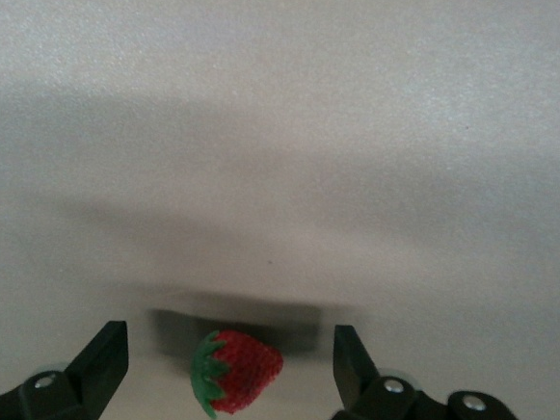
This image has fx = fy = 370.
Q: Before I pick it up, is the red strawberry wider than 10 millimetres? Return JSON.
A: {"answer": true}
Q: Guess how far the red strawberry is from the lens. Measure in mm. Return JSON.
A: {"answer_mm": 140}
